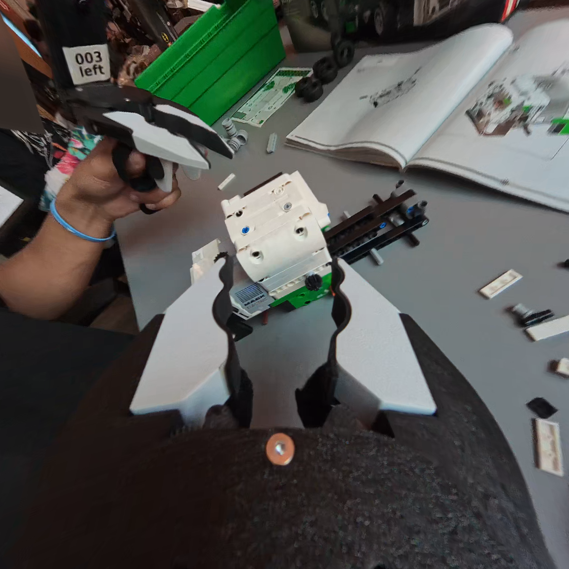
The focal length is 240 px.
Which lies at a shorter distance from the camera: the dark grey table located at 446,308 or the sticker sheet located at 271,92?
Between the dark grey table located at 446,308 and the sticker sheet located at 271,92, the one closer to the camera is the dark grey table.
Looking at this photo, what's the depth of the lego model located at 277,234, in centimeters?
The camera is separated from the lego model located at 277,234 by 15.2 cm.
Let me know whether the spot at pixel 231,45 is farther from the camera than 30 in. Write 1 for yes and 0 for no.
0
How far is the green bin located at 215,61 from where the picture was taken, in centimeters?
Looking through the camera, the green bin located at 215,61 is about 43.3 cm away.
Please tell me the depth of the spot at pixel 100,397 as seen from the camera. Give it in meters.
The z-distance from the camera to the spot at pixel 100,397 is 0.063 m.
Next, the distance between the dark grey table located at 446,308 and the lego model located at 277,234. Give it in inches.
Measured in 3D, the distance from the dark grey table located at 446,308 to the lego model located at 277,234 is 5.3 in.
